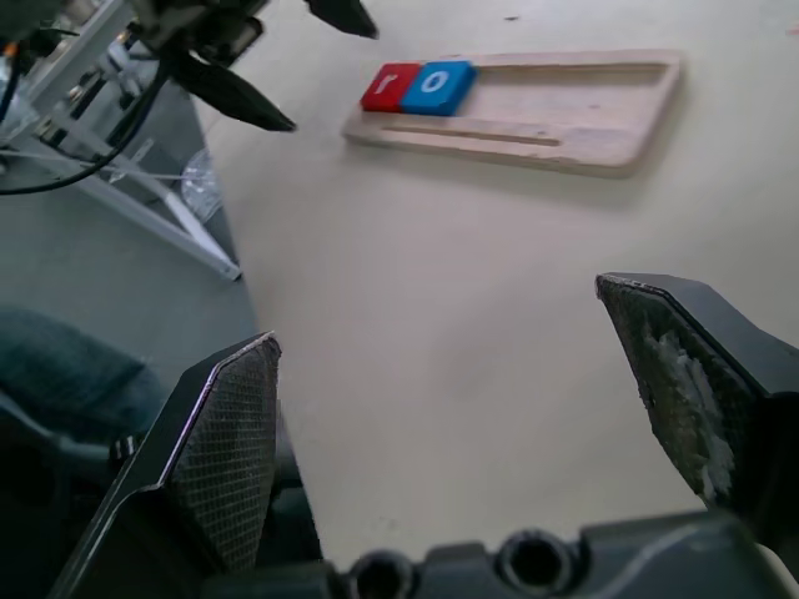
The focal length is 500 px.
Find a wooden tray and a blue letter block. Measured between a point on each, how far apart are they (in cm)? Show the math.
Wooden tray: pixel (581, 112), depth ≈ 21.7 cm
Blue letter block: pixel (442, 84), depth ≈ 25.6 cm
Difference in the image plane ≈ 6.5 cm
Depth difference = 25.6 - 21.7 = 3.9 cm
Distance = √(difference in the image plane² + depth difference²) = √(6.5² + 3.9²) = 7.6 cm
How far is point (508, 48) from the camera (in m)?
0.265
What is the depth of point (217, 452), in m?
0.071
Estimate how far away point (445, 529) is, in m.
0.159
